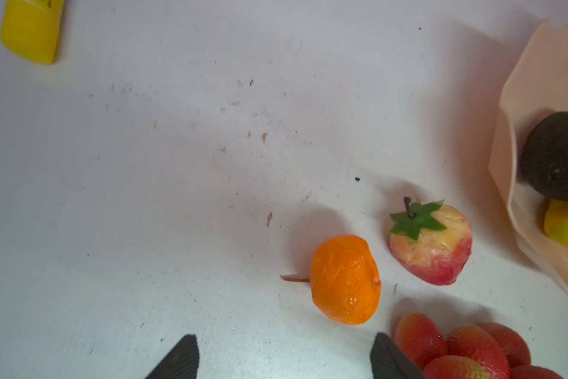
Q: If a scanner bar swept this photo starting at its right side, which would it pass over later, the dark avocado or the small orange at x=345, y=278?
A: The small orange.
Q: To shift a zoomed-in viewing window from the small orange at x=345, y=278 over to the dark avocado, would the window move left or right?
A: Right.
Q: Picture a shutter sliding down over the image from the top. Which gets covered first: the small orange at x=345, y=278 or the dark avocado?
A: The dark avocado.
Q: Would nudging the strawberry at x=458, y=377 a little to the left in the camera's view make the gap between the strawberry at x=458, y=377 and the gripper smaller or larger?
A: Smaller.
